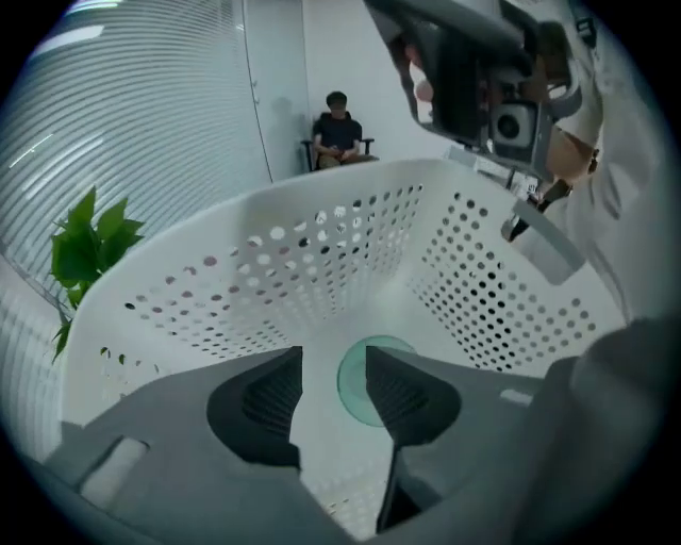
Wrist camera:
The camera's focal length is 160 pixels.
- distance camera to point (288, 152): 1.127 m.
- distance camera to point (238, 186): 0.668 m.
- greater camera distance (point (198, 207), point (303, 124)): Point (303, 124).
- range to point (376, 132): 1.601 m.
